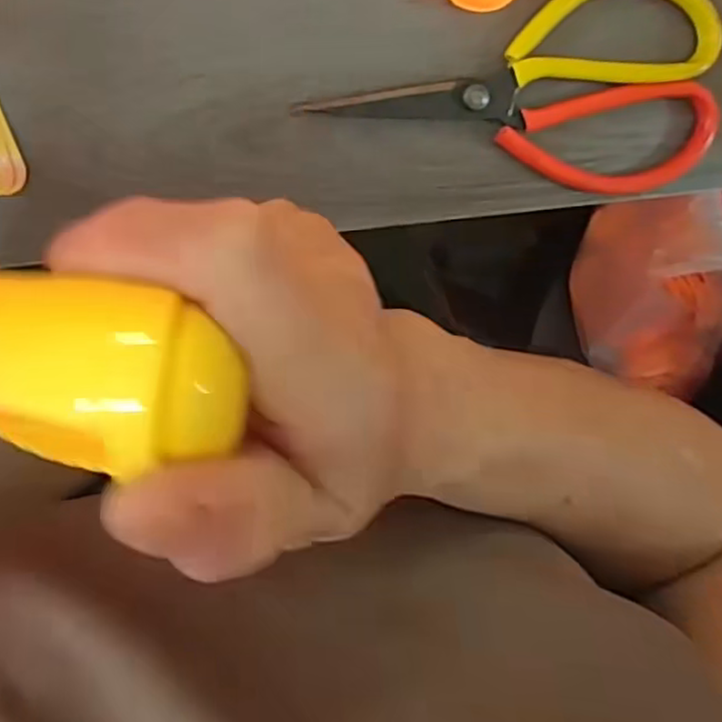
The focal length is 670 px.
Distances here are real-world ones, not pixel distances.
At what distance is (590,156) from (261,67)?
0.483ft

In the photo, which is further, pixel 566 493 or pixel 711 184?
pixel 711 184

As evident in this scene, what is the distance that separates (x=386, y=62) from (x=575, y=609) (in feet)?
0.654

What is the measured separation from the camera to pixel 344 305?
13.0 cm

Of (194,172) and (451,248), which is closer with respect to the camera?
(194,172)

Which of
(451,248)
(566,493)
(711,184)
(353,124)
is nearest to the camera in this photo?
(566,493)

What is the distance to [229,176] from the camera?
0.262 m

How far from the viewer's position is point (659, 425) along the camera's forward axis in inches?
10.48

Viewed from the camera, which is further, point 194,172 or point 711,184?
point 711,184

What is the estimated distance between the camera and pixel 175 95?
0.245 m

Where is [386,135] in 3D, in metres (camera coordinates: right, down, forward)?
(0.010, -0.097, 0.270)

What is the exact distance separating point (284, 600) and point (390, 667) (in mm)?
29

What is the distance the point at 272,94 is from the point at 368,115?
0.041m

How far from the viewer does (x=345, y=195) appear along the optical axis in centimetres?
27.7

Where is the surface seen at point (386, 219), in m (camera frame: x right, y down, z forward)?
(0.010, -0.064, 0.286)

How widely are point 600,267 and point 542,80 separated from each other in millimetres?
290

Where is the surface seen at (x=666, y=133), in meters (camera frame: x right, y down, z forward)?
(0.132, -0.103, 0.296)

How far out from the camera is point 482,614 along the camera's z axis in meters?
0.198

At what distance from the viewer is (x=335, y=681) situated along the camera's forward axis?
183 millimetres

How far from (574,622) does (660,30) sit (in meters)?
0.237

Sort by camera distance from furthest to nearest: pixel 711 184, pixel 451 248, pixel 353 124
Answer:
pixel 451 248 → pixel 711 184 → pixel 353 124

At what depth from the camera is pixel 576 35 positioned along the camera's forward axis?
0.896 ft

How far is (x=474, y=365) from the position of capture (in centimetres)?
21.3
